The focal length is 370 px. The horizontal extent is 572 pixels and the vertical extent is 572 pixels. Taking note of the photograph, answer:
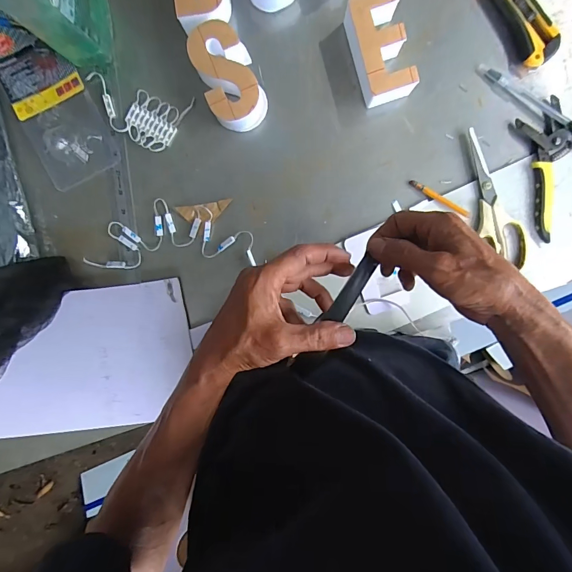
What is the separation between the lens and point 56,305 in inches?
19.51

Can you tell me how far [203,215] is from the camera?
49.7 centimetres

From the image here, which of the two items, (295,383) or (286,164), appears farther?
(286,164)

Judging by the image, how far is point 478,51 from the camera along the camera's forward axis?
456 mm

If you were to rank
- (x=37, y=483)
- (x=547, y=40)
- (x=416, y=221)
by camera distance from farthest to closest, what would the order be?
(x=37, y=483)
(x=547, y=40)
(x=416, y=221)

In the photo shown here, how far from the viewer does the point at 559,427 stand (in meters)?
0.304

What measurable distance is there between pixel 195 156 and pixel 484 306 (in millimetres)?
387

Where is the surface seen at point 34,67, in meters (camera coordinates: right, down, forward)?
(-0.326, -0.283, 0.484)

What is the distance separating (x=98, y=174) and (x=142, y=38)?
0.607 ft

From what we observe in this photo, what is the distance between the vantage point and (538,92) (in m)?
0.461

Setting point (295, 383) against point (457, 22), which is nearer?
point (295, 383)

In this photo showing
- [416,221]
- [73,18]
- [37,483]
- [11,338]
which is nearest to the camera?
[416,221]

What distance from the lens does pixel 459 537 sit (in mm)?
193

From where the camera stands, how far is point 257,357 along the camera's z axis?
0.994 feet

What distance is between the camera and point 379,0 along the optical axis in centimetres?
41.9

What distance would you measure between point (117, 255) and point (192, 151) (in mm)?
173

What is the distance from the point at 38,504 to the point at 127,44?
64.77 inches

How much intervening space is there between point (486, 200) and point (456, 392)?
277 mm

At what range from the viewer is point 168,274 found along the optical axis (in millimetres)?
512

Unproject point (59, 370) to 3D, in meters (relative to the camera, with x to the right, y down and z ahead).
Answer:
(-0.321, 0.120, 0.527)

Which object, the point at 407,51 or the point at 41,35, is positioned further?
the point at 407,51

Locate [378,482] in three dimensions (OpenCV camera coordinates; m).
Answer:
(0.059, 0.125, 0.238)

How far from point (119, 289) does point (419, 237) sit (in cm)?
38.4
